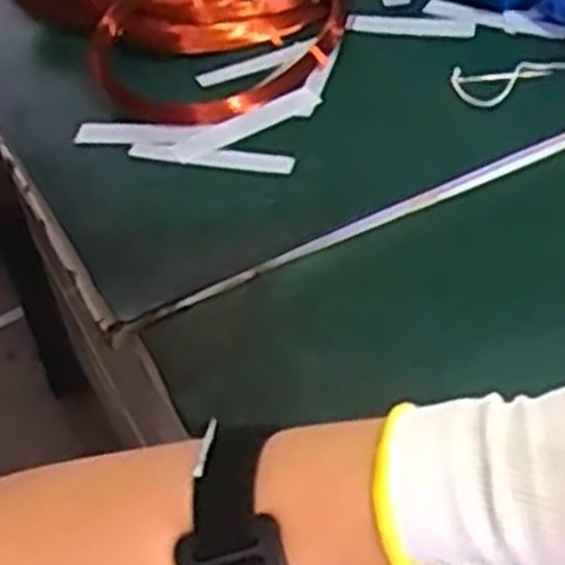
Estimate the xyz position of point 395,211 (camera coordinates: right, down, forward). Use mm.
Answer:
(69, -44, 579)

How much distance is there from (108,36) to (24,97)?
0.090 meters

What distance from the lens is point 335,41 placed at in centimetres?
69.4

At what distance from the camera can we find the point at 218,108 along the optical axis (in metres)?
0.656

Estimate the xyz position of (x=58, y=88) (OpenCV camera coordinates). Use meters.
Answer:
(-0.172, -0.149, 0.728)

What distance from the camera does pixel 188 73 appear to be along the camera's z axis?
699 millimetres

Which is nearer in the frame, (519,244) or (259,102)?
(519,244)

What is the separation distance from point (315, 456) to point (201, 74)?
17.58 inches

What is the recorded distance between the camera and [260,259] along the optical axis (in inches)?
21.87

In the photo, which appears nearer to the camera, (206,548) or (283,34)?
(206,548)

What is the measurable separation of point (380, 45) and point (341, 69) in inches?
1.57

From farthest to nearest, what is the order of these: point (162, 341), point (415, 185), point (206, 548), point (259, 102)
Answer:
point (259, 102)
point (415, 185)
point (162, 341)
point (206, 548)

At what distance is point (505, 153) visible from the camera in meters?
0.605

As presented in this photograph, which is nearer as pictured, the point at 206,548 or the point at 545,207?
the point at 206,548

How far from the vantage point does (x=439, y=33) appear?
0.698 meters

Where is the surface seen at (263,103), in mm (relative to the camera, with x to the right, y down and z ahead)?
(-13, -125, 658)

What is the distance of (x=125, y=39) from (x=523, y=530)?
21.25 inches

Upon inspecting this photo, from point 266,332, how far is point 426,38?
28.3 centimetres

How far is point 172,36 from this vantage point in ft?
2.373

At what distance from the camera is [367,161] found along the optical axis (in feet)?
1.970

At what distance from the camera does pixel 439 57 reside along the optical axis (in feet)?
2.212

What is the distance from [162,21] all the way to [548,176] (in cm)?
32.1

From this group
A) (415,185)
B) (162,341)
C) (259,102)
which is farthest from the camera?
(259,102)
